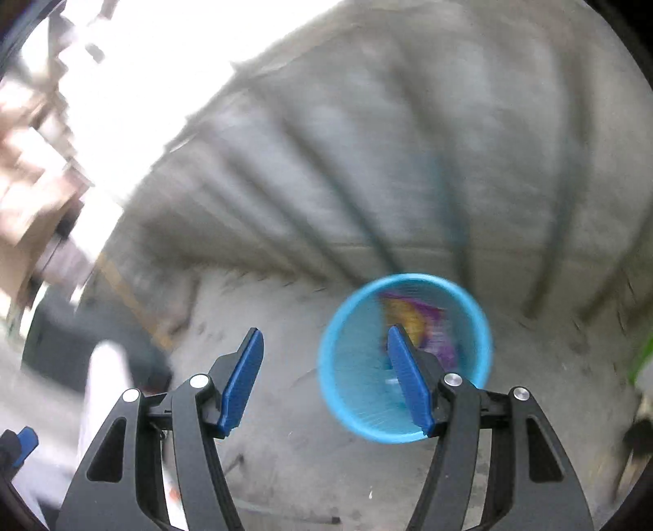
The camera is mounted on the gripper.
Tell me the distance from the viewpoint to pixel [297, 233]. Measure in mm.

661 mm

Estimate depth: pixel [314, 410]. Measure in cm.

56.0 cm

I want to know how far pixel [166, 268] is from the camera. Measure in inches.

58.5 in

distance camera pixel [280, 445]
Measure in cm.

54.7 cm

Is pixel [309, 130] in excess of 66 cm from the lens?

No

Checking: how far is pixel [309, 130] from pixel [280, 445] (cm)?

73.8 cm

